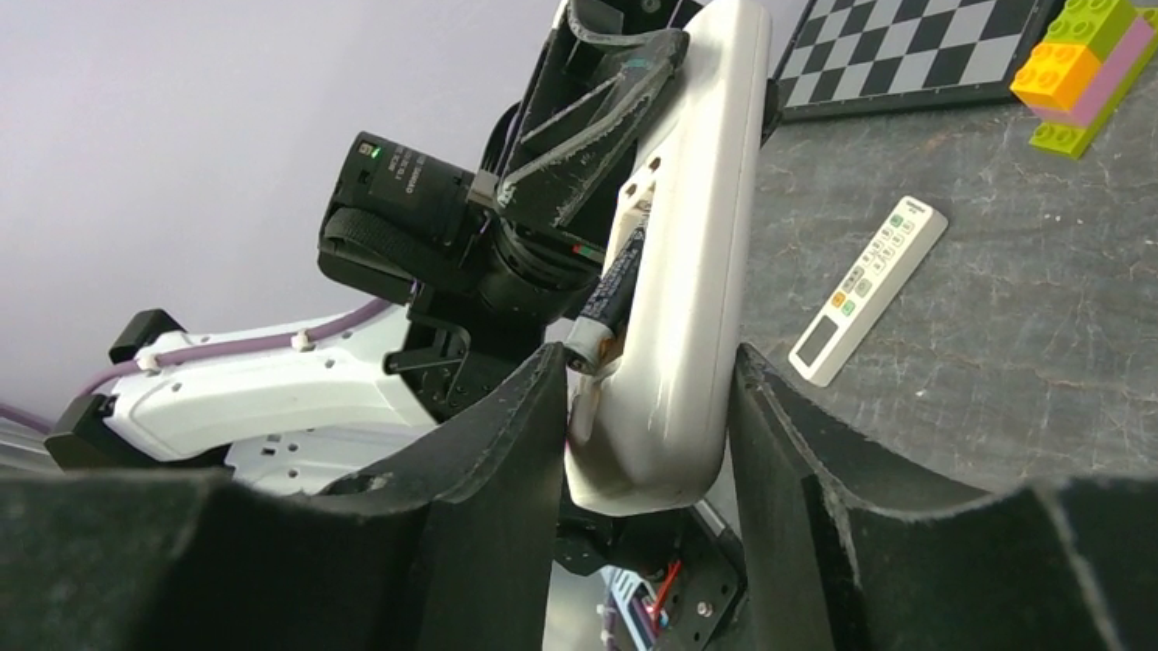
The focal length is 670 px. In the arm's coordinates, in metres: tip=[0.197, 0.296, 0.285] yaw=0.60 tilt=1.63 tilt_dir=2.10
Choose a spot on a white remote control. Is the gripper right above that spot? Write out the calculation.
White remote control: at (913, 227)
Where the gripper would land: (648, 355)
Gap right in the picture: about -0.039 m (measured parallel to the ground, though from here the point appears right of the landing spot)
Gap up in the picture: about 0.256 m
Picture right, in the arm's axes = (cos(yaw), sin(yaw)) = (cos(0.60), sin(0.60)) = (0.825, 0.565)
Picture up, in the arm's axes = (-sin(yaw), cos(yaw)) = (-0.565, 0.825)
Move = gap right * picture right + gap up * picture up = -0.039 * (0.825, 0.565) + 0.256 * (-0.565, 0.825) = (-0.177, 0.189) m
Target = tip + move = (0.197, 0.296) + (-0.177, 0.189) = (0.020, 0.485) m
Distance to move = sqrt((-0.177)^2 + 0.189^2) = 0.259 m
Lined up (within 0.02 m)? 0.259 >= 0.02, so no
